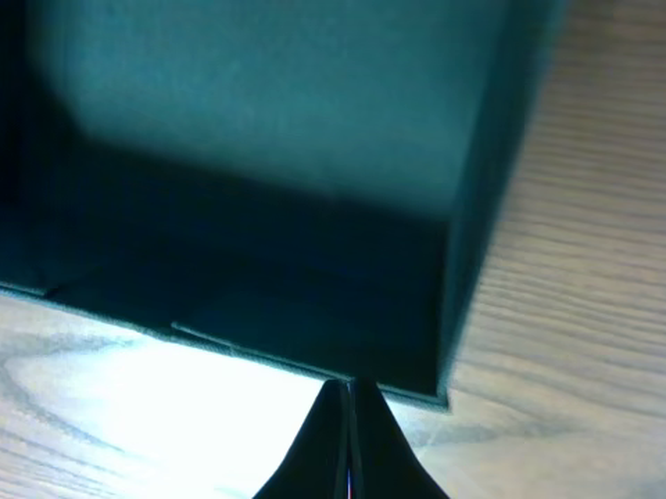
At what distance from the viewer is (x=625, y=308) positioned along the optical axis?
0.598 ft

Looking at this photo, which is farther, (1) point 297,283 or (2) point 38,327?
(2) point 38,327

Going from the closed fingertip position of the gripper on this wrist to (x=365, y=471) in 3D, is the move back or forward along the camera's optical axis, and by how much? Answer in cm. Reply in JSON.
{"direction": "back", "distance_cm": 3.6}

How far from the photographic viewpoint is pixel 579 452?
20.1 cm

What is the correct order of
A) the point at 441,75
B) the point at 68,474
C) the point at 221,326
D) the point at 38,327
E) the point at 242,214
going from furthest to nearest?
the point at 68,474, the point at 38,327, the point at 242,214, the point at 441,75, the point at 221,326

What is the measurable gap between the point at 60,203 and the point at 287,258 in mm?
110

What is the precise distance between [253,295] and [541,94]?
13.3cm

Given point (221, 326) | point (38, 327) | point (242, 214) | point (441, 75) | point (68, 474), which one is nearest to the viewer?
point (221, 326)

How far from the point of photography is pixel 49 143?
20.4cm

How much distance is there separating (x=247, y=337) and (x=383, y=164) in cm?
8.9

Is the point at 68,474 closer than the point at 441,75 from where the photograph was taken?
No

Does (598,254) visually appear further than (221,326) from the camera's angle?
Yes

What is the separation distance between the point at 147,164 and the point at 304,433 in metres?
0.165

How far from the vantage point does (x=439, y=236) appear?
18.7 cm

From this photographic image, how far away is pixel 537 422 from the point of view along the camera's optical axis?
201 mm

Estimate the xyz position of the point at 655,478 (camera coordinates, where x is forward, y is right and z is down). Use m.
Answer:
(0.198, 0.145, 0.103)

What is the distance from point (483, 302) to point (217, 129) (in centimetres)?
13.5

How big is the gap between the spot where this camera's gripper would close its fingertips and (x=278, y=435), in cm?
14.5

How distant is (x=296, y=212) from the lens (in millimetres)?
194

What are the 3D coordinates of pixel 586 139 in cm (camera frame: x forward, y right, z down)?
(17.0, 9.7, -4.2)

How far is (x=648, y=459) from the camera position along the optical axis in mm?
196

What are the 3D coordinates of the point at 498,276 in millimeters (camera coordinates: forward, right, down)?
(188, 70, 11)

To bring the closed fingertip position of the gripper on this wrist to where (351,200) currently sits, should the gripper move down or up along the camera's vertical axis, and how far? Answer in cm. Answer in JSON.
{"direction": "up", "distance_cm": 5.5}

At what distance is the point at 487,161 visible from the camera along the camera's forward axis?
0.177 metres

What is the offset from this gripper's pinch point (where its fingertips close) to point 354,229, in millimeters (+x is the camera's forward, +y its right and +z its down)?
(96, 7, -43)

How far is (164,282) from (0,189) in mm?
101

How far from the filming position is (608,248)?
0.178 metres
